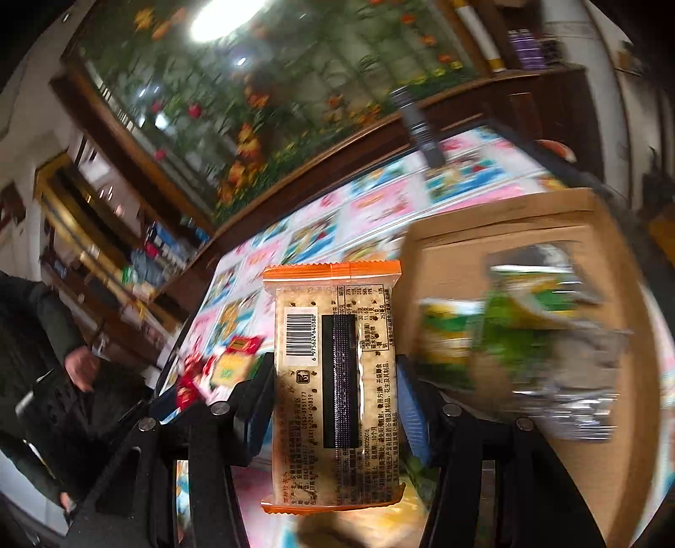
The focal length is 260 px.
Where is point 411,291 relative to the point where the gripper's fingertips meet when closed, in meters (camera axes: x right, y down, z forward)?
(0.074, -0.035, 0.112)

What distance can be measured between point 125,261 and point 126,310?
1.859m

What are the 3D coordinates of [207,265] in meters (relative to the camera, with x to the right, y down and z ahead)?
(-0.819, -0.165, 1.545)

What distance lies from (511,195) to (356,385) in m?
0.291

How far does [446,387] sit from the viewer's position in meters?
0.156

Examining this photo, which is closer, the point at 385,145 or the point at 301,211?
the point at 301,211

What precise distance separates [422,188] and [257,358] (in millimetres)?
345

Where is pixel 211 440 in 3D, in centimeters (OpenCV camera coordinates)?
(-3.6, 4.4, 6.1)

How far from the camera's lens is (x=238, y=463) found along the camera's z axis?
0.214ft

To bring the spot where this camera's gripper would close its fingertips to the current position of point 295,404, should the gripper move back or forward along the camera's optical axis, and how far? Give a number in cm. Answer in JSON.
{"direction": "back", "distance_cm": 2.7}

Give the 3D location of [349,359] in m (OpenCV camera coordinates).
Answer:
(0.007, 0.030, 0.109)

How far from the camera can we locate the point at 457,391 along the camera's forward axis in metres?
0.151

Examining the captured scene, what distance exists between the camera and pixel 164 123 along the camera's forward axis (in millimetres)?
1036

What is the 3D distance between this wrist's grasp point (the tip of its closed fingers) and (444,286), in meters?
0.148

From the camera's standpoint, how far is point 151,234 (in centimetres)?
159.6

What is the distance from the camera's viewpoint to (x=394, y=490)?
8.6 centimetres

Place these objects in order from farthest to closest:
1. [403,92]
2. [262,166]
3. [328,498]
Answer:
[262,166]
[403,92]
[328,498]

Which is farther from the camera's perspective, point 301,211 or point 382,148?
point 382,148

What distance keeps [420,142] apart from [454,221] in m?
0.224

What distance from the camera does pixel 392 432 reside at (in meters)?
0.096

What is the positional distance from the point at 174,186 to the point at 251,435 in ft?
5.530

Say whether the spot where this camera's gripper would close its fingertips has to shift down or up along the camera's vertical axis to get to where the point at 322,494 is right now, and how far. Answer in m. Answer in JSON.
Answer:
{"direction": "down", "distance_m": 0.051}

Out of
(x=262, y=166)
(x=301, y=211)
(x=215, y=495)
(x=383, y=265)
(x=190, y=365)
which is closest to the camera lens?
(x=215, y=495)

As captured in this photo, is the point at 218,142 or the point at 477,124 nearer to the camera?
the point at 477,124

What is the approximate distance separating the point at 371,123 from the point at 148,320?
2.194m

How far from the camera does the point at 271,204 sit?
4.316 feet

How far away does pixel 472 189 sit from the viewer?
29.6cm
